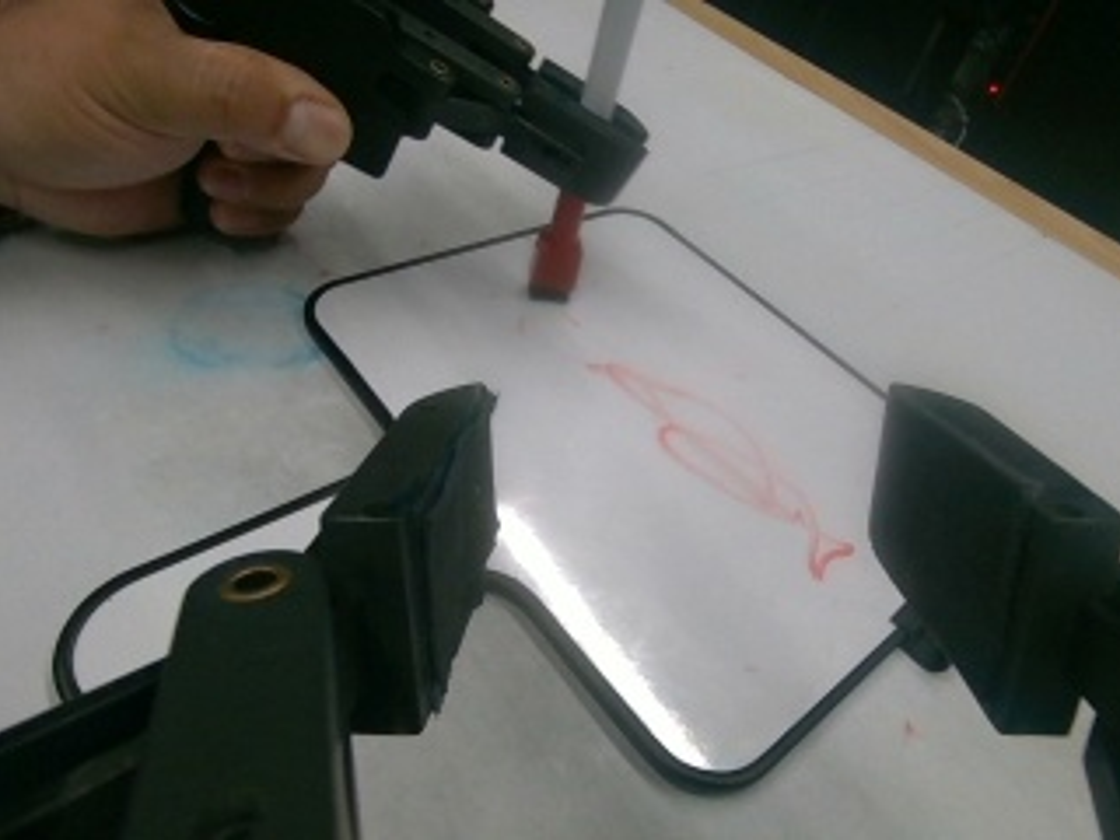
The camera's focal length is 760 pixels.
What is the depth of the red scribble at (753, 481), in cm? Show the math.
Physical size ≈ 9.6 cm
Opposite edges: (616, 366), (841, 555)
Size in the image = sqrt((841 - 616)^2 + (555 - 366)^2) = 294 px
Depth = focal length * physical size / size in the image = 760 * 9.6 / 294 = 24.8 cm
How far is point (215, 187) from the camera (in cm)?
23.9
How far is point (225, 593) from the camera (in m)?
0.067
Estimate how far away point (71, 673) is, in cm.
15.7
